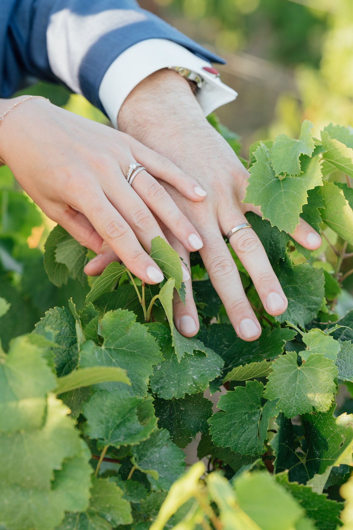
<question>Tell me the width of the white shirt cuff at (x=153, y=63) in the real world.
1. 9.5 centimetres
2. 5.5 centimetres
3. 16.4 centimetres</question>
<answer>1</answer>
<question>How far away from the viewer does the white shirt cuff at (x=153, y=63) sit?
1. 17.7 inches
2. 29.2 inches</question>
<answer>1</answer>
